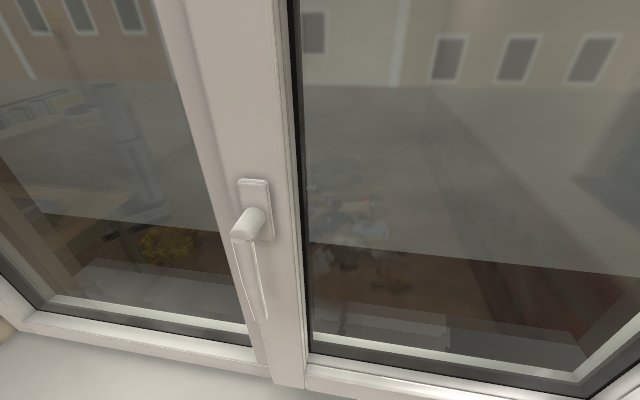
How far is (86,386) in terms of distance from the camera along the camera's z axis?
513 millimetres

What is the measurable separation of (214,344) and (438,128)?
1.827 metres

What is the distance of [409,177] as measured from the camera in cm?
204.0

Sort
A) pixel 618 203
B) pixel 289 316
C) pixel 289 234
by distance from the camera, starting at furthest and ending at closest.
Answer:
pixel 618 203, pixel 289 316, pixel 289 234

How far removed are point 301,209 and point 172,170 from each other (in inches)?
98.53

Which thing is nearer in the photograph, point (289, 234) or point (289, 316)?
point (289, 234)

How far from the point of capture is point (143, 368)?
21.23 inches

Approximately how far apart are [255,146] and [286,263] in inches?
5.48

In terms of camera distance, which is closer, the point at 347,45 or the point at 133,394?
the point at 133,394

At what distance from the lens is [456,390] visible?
16.41 inches

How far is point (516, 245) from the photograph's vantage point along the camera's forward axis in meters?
2.216

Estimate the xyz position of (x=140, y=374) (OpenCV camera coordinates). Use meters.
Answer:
(-0.367, 0.356, 0.530)

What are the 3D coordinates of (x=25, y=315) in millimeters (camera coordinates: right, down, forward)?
(-657, 258, 579)

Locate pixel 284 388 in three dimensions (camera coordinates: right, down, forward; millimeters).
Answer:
(-69, 368, 507)

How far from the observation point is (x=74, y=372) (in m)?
0.534

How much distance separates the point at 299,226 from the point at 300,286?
0.094m

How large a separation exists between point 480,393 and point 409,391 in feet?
0.371

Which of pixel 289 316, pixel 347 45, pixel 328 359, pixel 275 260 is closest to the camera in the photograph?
pixel 275 260

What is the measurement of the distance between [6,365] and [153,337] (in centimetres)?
31.7

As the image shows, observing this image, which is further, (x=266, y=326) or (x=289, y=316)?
(x=266, y=326)

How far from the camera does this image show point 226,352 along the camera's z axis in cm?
51.6

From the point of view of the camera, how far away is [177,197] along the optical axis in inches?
100.84

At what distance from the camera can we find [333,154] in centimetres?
204.0
